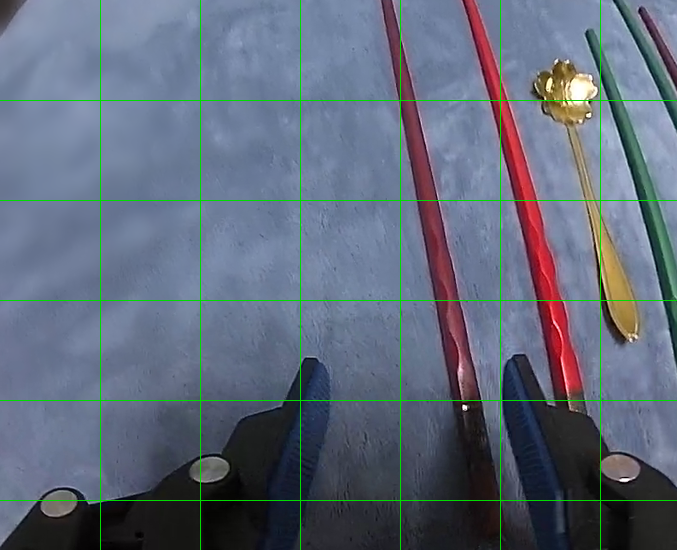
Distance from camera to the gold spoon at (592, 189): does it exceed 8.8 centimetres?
Yes.
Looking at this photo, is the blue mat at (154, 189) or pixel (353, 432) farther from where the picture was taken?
The blue mat at (154, 189).
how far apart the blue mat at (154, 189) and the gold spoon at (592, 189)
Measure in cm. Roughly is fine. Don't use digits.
Seventeen centimetres.
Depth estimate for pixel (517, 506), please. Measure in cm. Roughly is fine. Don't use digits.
Fourteen centimetres.
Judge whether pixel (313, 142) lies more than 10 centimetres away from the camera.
Yes.
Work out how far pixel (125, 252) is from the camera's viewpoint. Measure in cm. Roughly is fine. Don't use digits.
Eighteen centimetres.
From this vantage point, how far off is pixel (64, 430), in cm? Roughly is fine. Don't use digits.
Fifteen centimetres.
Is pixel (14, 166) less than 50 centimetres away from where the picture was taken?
Yes.
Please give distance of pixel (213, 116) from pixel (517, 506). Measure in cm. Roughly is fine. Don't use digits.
Eighteen centimetres.
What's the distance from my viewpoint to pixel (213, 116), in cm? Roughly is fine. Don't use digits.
Twenty centimetres.
